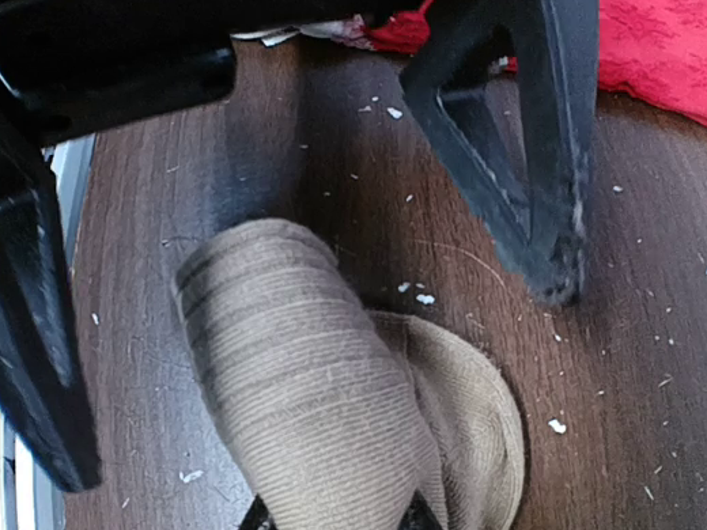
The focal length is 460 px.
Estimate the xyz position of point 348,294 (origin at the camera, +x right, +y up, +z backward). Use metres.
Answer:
(-0.001, -0.006, -0.089)

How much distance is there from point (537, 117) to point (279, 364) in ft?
0.212

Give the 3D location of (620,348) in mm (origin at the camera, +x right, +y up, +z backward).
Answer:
(73, -23, -111)

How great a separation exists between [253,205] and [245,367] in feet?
0.267

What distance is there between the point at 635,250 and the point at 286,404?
109mm

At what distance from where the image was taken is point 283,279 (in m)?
0.081

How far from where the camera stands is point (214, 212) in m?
0.147

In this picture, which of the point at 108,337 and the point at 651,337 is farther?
the point at 108,337

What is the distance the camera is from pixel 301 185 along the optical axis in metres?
0.145

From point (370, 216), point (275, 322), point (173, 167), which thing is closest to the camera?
point (275, 322)

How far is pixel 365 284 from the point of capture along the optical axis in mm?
130

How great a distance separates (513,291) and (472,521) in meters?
0.062

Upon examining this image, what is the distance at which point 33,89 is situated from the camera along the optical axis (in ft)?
0.249

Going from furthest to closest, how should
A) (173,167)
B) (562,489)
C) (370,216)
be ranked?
(173,167) → (370,216) → (562,489)

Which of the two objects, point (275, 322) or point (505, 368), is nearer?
point (275, 322)

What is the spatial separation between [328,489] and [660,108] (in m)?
0.160

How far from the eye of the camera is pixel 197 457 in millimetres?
119

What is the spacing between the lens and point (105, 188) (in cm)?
16.1

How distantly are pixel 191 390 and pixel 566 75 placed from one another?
12.4cm

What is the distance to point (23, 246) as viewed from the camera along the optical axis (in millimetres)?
70

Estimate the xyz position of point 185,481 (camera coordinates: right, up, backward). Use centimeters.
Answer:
(-4.8, -6.3, -11.7)

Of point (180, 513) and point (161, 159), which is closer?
point (180, 513)

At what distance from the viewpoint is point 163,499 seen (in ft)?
0.379
